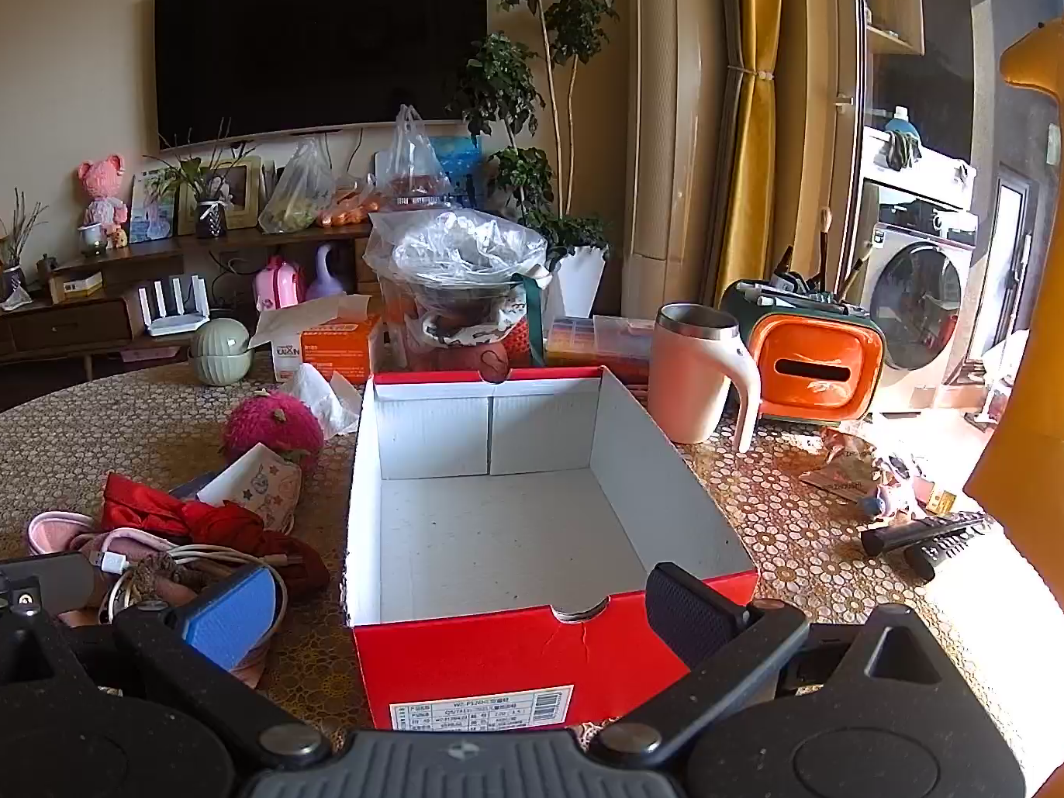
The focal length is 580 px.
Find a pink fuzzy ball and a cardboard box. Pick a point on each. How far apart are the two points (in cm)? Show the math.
Pink fuzzy ball: pixel (274, 421), depth ≈ 50.7 cm
Cardboard box: pixel (516, 513), depth ≈ 49.6 cm
Offset across the image ≈ 23.0 cm
Depth offset = 50.7 − 49.6 = 1.1 cm
Distance = √(offset across the image² + depth offset²) = √(23.0² + 1.1²) = 23.0 cm
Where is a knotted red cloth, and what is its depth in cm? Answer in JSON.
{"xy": [133, 506], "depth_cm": 38.9}
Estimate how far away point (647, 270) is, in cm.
183.1
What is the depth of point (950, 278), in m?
1.506
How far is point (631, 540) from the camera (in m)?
0.454
